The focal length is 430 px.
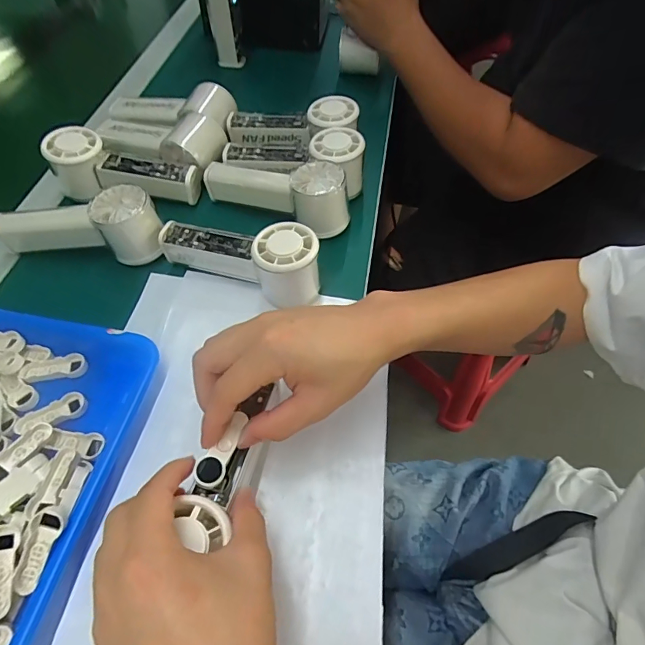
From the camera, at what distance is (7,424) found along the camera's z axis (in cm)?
33.1

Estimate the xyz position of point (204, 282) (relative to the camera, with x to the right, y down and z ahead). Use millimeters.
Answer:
(-114, -39, 417)

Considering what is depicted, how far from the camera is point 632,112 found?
1.368ft

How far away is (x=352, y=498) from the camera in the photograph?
0.306 meters

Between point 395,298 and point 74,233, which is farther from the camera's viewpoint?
point 74,233

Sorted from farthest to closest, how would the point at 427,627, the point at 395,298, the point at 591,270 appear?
the point at 427,627 > the point at 591,270 > the point at 395,298

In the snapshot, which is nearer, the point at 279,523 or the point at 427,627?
the point at 279,523

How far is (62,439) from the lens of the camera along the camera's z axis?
324 mm

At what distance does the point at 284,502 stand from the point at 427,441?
0.853 m

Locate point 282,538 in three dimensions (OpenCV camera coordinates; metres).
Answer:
(-0.028, 0.149, 0.296)

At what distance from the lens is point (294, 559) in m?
0.288

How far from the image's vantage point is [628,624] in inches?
12.27

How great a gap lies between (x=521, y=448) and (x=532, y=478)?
2.213ft

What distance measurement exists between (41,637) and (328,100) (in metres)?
0.524

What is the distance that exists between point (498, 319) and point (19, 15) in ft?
4.955

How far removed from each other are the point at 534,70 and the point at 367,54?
0.805ft

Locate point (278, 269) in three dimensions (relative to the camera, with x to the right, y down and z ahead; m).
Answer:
(-0.036, -0.044, 0.357)

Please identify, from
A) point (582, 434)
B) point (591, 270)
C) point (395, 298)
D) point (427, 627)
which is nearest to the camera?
point (395, 298)

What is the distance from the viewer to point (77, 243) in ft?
1.370

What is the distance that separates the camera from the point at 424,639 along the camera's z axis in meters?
0.384

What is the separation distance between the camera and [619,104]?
1.385ft

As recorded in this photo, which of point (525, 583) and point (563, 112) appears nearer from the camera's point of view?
point (525, 583)

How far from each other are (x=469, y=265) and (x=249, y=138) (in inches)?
15.84
